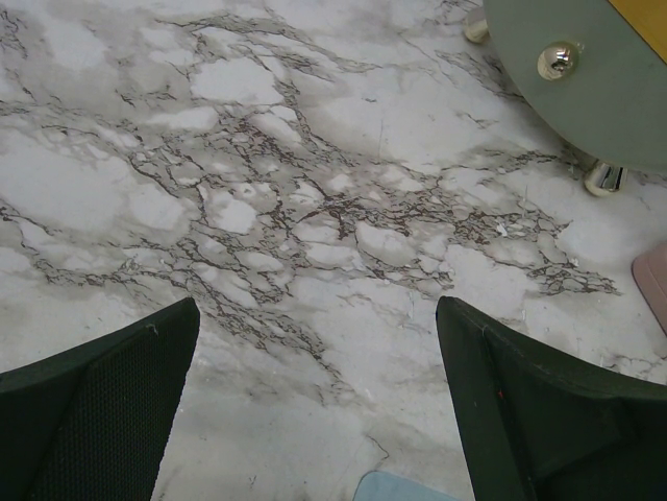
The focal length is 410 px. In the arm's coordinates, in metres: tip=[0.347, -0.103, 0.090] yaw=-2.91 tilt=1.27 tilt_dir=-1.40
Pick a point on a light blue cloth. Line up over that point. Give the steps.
Light blue cloth: pixel (378, 485)
Spot straight below the gripper: (295, 344)
Error right in the image ≈ 0.045 m
Error up in the image ≈ -0.068 m
Image right, in the arm's axes = (cos(yaw), sin(yaw)) = (cos(-2.91), sin(-2.91)) = (-0.973, -0.230)
Image up, in the arm's axes = (-sin(yaw), cos(yaw)) = (0.230, -0.973)
Move = error right * image right + error up * image up = 0.045 * (-0.973, -0.230) + (-0.068) * (0.230, -0.973) = (-0.059, 0.056) m
Target = tip + move = (0.347, -0.103) + (-0.059, 0.056) = (0.288, -0.047) m
Distance to move = sqrt((-0.059)^2 + 0.056^2) = 0.081 m
Lined up already (within 0.02 m)? 0.081 >= 0.02, so no
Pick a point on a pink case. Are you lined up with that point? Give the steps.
Pink case: pixel (649, 266)
Spot straight below the gripper: (295, 344)
Error right in the image ≈ 0.243 m
Error up in the image ≈ 0.060 m
Image right, in the arm's axes = (cos(yaw), sin(yaw)) = (cos(-2.91), sin(-2.91)) = (-0.973, -0.230)
Image up, in the arm's axes = (-sin(yaw), cos(yaw)) = (0.230, -0.973)
Move = error right * image right + error up * image up = 0.243 * (-0.973, -0.230) + 0.060 * (0.230, -0.973) = (-0.223, -0.114) m
Target = tip + move = (0.347, -0.103) + (-0.223, -0.114) = (0.124, -0.217) m
Distance to move = sqrt((-0.223)^2 + (-0.114)^2) = 0.250 m
Lined up (within 0.02 m)? 0.250 >= 0.02, so no
